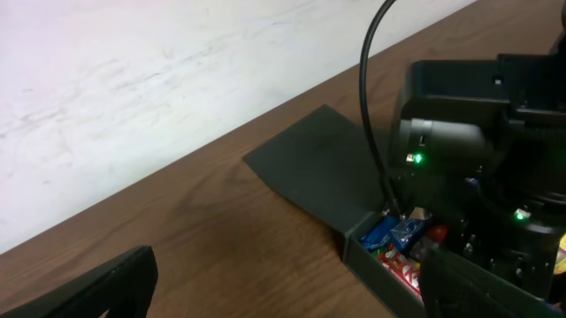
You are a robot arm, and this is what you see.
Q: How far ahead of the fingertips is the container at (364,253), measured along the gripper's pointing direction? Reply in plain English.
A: About 16.6 centimetres along the axis.
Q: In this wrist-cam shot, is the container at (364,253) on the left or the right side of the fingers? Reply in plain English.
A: Easy: right.
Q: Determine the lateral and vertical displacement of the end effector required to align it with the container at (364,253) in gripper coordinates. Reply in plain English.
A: Go 8.8 centimetres to the right and 16.0 centimetres down.
